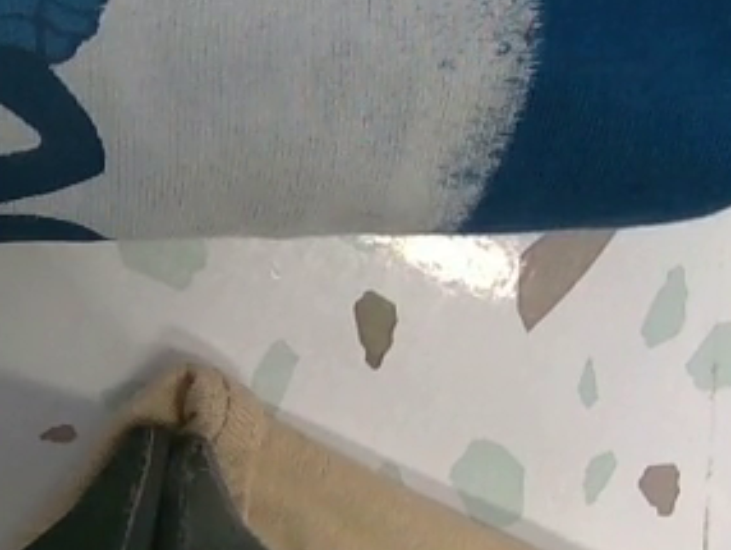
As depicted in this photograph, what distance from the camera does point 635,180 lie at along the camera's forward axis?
0.126 metres

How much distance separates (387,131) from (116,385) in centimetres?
6.0

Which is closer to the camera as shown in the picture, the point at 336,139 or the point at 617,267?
the point at 336,139

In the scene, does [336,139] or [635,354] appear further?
[635,354]

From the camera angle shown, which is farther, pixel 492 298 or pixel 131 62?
pixel 492 298

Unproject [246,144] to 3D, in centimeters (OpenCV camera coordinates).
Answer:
(-1.3, -1.4, 11.0)

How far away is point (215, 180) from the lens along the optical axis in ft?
0.365

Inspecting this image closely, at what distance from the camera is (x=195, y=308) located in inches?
5.85

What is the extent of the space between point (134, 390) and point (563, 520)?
0.271 feet

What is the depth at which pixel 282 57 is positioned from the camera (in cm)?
10.9

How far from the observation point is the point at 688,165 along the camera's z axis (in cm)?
12.6

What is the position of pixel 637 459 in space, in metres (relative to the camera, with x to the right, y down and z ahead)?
(0.048, 0.033, 0.187)

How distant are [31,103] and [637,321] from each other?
11.8 cm

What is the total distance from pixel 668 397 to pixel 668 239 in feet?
0.095

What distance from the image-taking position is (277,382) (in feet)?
0.511

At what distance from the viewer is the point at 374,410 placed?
164 millimetres

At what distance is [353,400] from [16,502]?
0.055 m

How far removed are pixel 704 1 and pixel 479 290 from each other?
6.2cm

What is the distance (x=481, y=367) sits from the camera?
171 mm

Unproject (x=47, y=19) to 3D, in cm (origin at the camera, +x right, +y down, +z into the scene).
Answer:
(-3.3, -2.6, 9.9)

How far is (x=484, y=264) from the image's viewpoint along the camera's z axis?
16.8 cm
